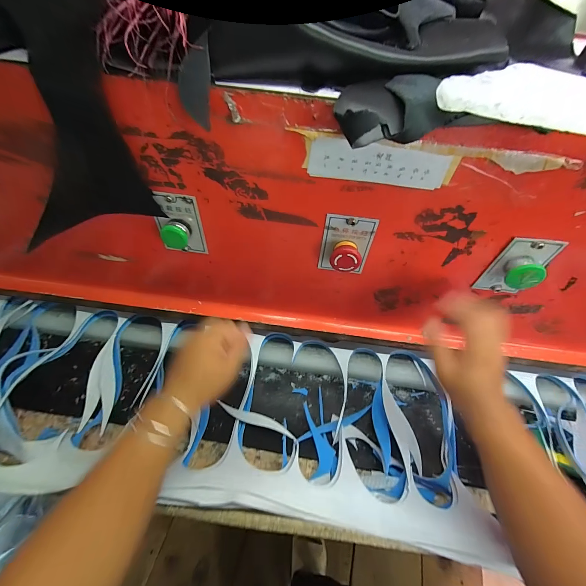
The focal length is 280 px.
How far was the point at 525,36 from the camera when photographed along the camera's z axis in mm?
454

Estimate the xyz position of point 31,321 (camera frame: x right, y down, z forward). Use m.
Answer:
(-0.477, 0.051, 0.517)

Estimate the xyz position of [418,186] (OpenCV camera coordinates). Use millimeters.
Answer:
(127, -108, 286)

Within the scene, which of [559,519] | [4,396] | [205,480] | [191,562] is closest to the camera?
[559,519]

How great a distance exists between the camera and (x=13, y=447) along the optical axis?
37.4 centimetres

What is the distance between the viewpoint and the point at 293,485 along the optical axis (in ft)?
1.210

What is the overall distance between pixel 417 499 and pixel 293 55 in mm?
534

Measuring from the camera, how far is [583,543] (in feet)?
0.837

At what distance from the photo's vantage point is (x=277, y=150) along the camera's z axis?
0.906ft

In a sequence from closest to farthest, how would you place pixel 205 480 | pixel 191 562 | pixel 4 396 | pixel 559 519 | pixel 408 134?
pixel 408 134 < pixel 559 519 < pixel 205 480 < pixel 4 396 < pixel 191 562

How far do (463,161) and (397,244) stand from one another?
0.360 feet

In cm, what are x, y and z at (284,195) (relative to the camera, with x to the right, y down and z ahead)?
(-0.9, -10.8, 31.5)

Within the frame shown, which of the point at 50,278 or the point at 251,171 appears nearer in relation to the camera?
the point at 251,171

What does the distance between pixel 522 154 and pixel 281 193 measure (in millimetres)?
225

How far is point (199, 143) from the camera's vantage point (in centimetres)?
27.9

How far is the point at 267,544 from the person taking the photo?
101.9 centimetres

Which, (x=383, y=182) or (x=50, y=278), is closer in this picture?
(x=383, y=182)

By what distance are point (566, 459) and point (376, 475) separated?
297 mm

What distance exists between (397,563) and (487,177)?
1.318 metres

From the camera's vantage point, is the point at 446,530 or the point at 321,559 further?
the point at 321,559

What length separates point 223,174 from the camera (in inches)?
11.93

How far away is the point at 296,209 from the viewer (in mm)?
327

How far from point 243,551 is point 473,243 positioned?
4.124 ft
